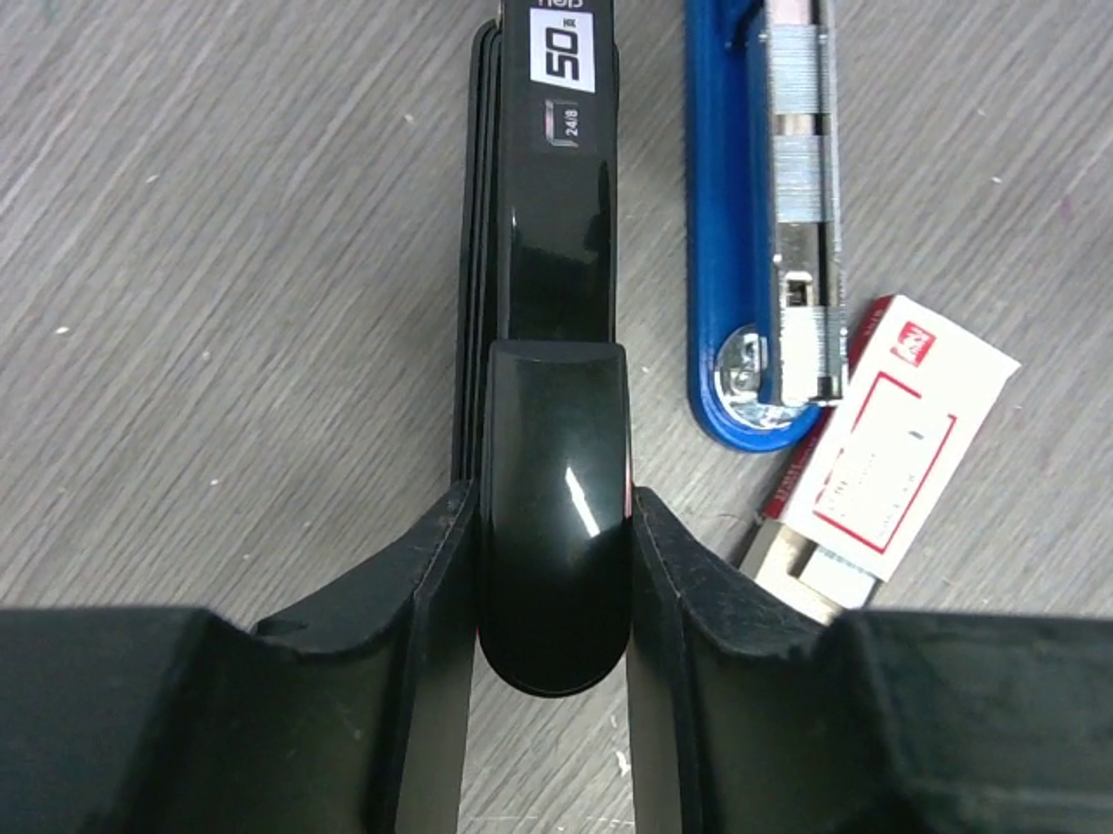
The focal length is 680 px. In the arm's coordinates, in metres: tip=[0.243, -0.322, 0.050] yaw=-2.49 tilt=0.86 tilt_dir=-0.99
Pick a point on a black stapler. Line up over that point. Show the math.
Black stapler: at (553, 313)
Spot straight below the gripper: (546, 497)
Offset right in the image ≈ 0.000 m
Offset up in the image ≈ 0.038 m
Image right, in the arm's axes = (cos(yaw), sin(yaw)) = (cos(-2.49), sin(-2.49)) = (-0.795, -0.606)
Image up, in the arm's axes = (-sin(yaw), cos(yaw)) = (0.606, -0.795)
Move = offset right × image right + offset up × image up = 0.000 × (-0.795, -0.606) + 0.038 × (0.606, -0.795) = (0.023, -0.030) m
Goal = tip + move = (0.243, -0.322) + (0.023, -0.030) = (0.266, -0.352) m
Length of the move = √(0.023² + (-0.030)²) = 0.038 m
Lined up already (within 0.02 m)? 0.038 ≥ 0.02, so no
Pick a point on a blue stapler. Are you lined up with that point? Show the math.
Blue stapler: at (741, 261)
Spot straight below the gripper: (546, 497)
Offset right in the image ≈ 0.052 m
Offset up in the image ≈ 0.057 m
Image right, in the arm's axes = (cos(yaw), sin(yaw)) = (cos(-2.49), sin(-2.49)) = (-0.795, -0.606)
Image up, in the arm's axes = (-sin(yaw), cos(yaw)) = (0.606, -0.795)
Move = offset right × image right + offset up × image up = 0.052 × (-0.795, -0.606) + 0.057 × (0.606, -0.795) = (-0.007, -0.077) m
Goal = tip + move = (0.243, -0.322) + (-0.007, -0.077) = (0.236, -0.399) m
Length of the move = √((-0.007)² + (-0.077)²) = 0.077 m
Lined up (within 0.02 m)? 0.077 ≥ 0.02, so no
